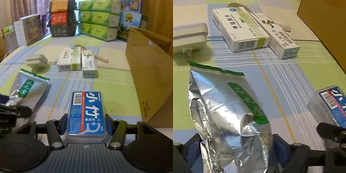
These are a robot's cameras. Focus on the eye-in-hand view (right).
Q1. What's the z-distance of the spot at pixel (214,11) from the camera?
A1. The depth of the spot at pixel (214,11) is 29.6 centimeters.

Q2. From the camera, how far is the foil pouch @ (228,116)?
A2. The depth of the foil pouch @ (228,116) is 12.8 centimeters.

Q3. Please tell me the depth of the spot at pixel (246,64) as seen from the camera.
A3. Measured from the camera, the spot at pixel (246,64) is 25.1 centimeters away.

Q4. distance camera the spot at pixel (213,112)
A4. The distance between the lens and the spot at pixel (213,112) is 13.0 centimeters.

